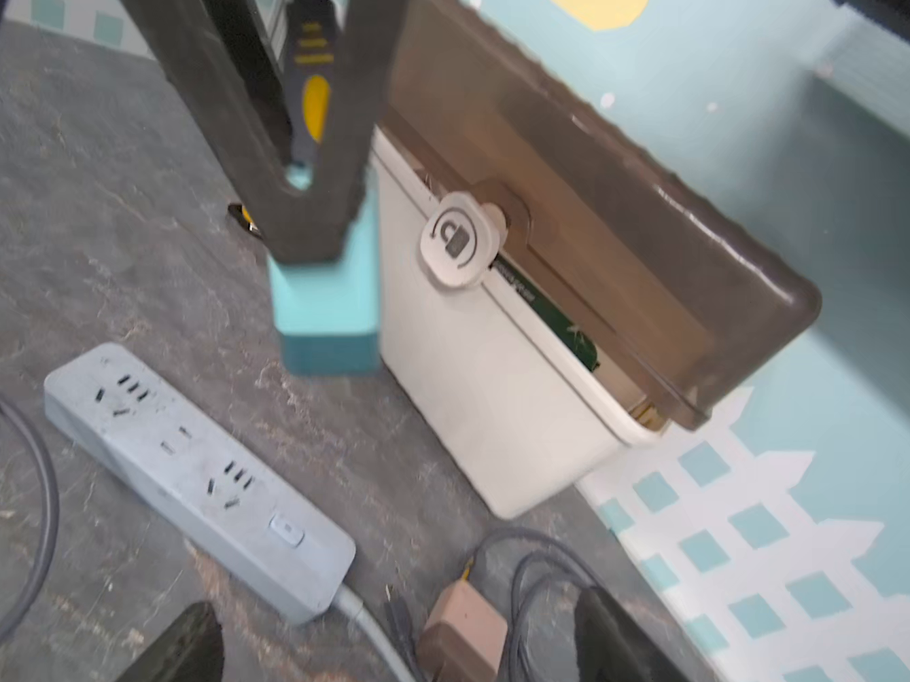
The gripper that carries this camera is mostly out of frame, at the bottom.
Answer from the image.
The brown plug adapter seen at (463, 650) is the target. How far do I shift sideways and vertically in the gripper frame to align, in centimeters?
Right: 3.9 cm / down: 14.9 cm.
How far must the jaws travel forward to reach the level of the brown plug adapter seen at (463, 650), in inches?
About 3.9 in.
